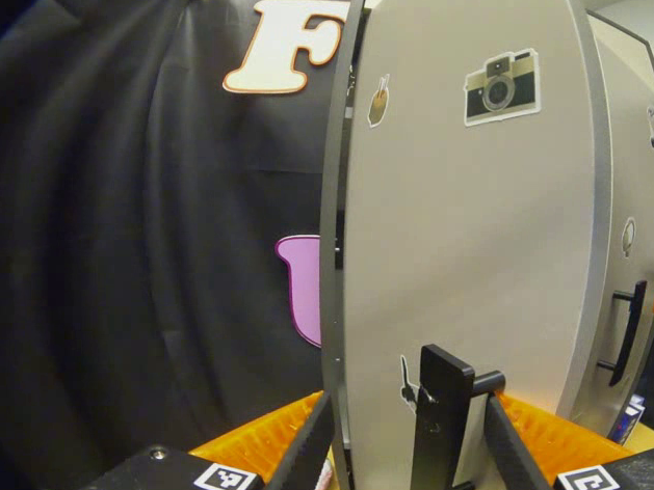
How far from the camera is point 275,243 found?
63.6 cm

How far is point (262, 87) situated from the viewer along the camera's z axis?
0.59m

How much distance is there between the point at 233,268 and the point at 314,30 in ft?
1.91

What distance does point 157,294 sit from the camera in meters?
0.63

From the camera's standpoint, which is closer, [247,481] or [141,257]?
[247,481]

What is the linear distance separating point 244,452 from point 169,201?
2.098 feet

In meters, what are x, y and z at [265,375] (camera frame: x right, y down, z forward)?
(-0.150, 0.319, 0.678)

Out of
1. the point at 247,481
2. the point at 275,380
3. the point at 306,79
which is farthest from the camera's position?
the point at 275,380

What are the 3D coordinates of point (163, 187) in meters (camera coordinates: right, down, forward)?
(-0.345, -0.132, 0.622)

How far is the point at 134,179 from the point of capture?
22.24 inches

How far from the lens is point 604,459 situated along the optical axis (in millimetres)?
52

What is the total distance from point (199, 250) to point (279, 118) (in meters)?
0.33

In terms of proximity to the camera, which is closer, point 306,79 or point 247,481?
point 247,481

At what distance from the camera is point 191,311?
66.1 cm

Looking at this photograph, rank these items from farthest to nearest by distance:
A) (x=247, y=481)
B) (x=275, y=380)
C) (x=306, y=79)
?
(x=275, y=380) > (x=306, y=79) > (x=247, y=481)

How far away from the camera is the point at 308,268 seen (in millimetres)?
635

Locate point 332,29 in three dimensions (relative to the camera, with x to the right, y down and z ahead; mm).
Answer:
(-26, -517, 572)

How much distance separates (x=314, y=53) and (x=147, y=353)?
75.9 centimetres

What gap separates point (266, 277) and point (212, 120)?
1.220 ft

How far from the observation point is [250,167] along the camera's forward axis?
0.62 m

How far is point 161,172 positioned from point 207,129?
0.443 ft

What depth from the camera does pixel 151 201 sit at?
1.990 ft

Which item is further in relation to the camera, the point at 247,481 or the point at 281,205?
the point at 281,205
